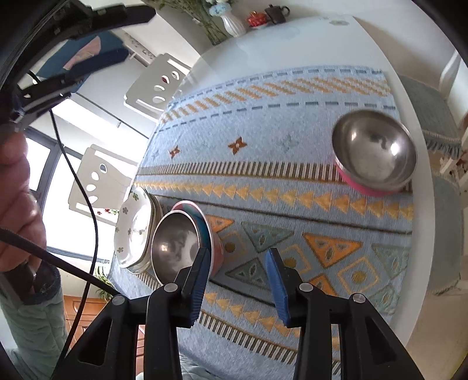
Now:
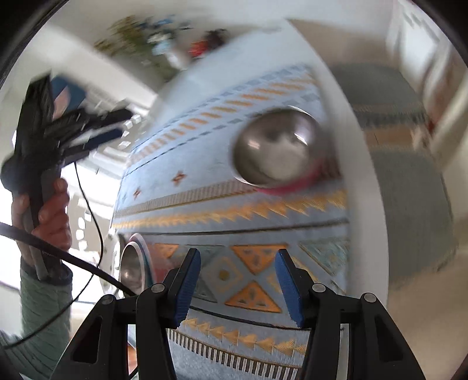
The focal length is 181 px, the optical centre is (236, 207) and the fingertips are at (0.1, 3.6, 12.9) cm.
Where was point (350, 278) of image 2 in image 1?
[403, 284]
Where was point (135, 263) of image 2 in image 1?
[177, 235]
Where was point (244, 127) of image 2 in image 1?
[342, 115]
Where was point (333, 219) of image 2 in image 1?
[402, 230]
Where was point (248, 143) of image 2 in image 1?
[346, 133]
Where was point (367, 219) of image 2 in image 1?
[424, 237]
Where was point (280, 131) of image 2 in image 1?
[377, 133]
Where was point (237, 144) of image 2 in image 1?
[337, 131]
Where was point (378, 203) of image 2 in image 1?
[432, 224]
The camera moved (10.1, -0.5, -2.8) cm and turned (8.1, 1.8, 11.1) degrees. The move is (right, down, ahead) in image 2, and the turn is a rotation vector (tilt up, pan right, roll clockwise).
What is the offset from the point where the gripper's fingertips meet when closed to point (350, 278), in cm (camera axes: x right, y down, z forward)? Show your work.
In image 1: (403, 284)
Lens distortion: too large to triangulate
Depth by eye: about 16.3 cm
Right of the camera: about 12.9 cm
Down from the camera: about 8.0 cm
From the fingertips = (right, down, depth) - fingertips = (12.9, 8.0, 16.3) - (0.1, 3.6, 12.9) = (12.8, 4.4, 3.4) cm
Between the fingers? no
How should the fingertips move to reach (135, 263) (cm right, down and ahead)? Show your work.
In image 1: (177, 235)
Lens distortion: too large to triangulate
Depth by eye: about 28.2 cm
Right of the camera: about -18.4 cm
Down from the camera: about 10.2 cm
From the fingertips = (right, down, depth) - fingertips = (-18.4, 10.2, 28.2) - (0.1, 3.6, 12.9) = (-18.5, 6.6, 15.3) cm
Between the fingers? no
